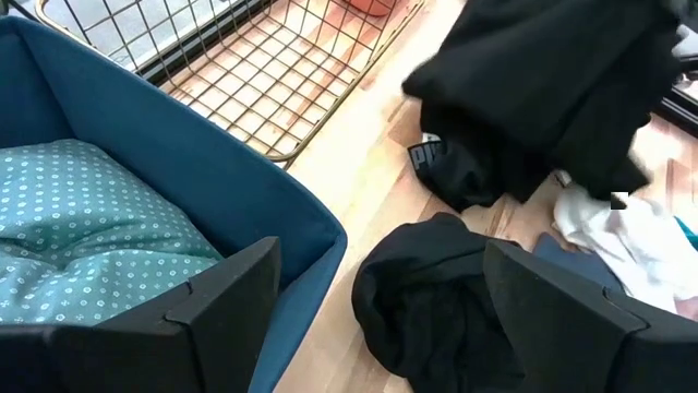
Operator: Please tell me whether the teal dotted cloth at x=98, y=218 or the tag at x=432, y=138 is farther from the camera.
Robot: Looks like the tag.
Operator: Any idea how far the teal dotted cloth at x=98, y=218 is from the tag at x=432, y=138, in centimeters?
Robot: Just about 35.7 cm.
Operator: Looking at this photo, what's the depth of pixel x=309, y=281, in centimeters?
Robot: Looks like 23.2 cm.
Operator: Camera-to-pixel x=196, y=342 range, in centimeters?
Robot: Maybe 6.0 cm.
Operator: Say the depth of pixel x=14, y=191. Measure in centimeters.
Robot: About 22.8 cm from the camera.
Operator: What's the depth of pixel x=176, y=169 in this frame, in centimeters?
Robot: It's 27.0 cm away.
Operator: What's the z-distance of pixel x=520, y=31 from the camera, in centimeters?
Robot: The depth is 36.5 cm.
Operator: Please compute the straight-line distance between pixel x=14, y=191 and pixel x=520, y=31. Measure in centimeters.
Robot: roughly 45.2 cm
